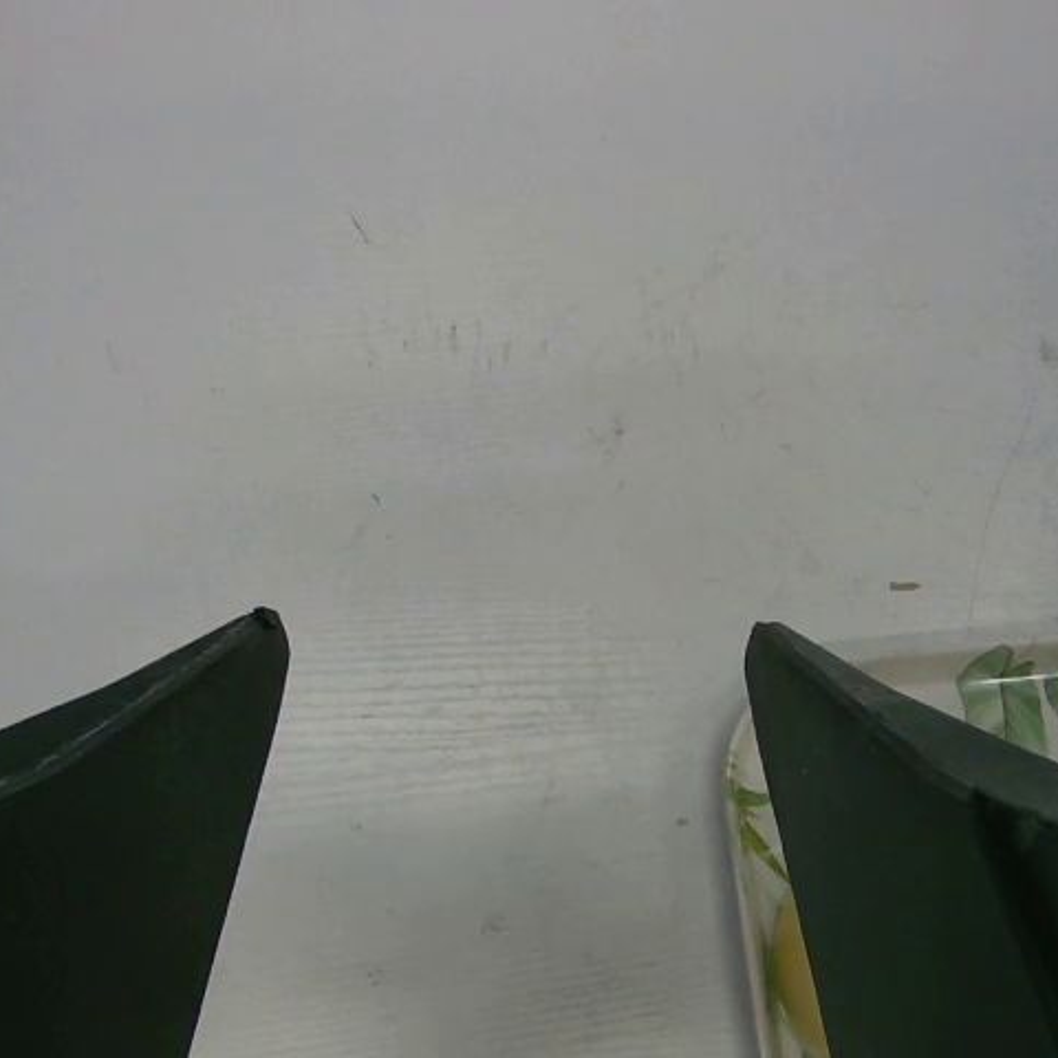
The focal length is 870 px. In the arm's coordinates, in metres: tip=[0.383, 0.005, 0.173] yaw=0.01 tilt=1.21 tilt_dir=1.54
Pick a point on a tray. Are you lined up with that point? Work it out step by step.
Tray: pixel (1021, 688)
Spot straight below the gripper: (485, 731)
Gap right in the image ~ 0.196 m
Gap up in the image ~ 0.018 m
Image right, in the arm's axes = (cos(yaw), sin(yaw)) = (cos(0.01), sin(0.01)) = (1.000, 0.010)
Image up, in the arm's axes = (-sin(yaw), cos(yaw)) = (-0.010, 1.000)
Move = gap right * image right + gap up * image up = 0.196 * (1.000, 0.010) + 0.018 * (-0.010, 1.000) = (0.196, 0.020) m
Target = tip + move = (0.383, 0.005) + (0.196, 0.020) = (0.579, 0.025) m
Length of the move = sqrt(0.196**2 + 0.020**2) = 0.197 m
Lined up (within 0.02 m)? 0.197 >= 0.02, so no
